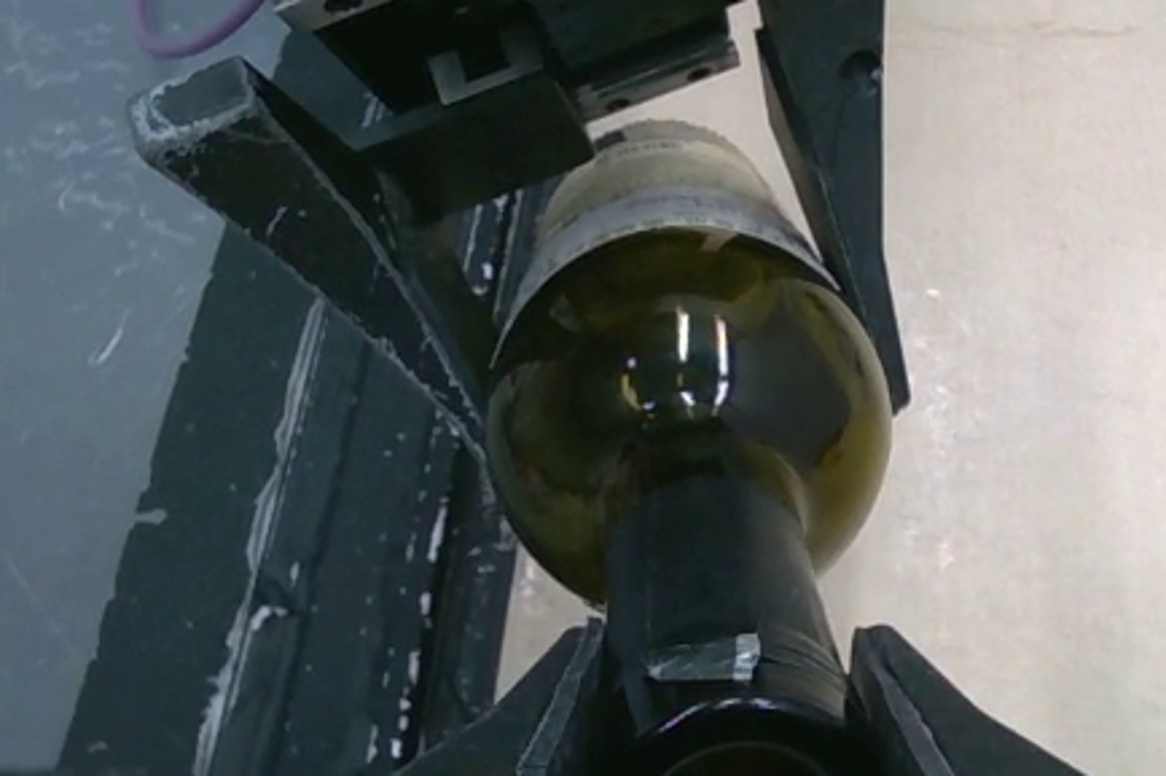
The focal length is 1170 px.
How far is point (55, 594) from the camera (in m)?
0.397
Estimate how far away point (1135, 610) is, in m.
0.367
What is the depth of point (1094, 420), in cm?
39.5
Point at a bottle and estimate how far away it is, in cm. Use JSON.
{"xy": [689, 401], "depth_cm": 18.0}
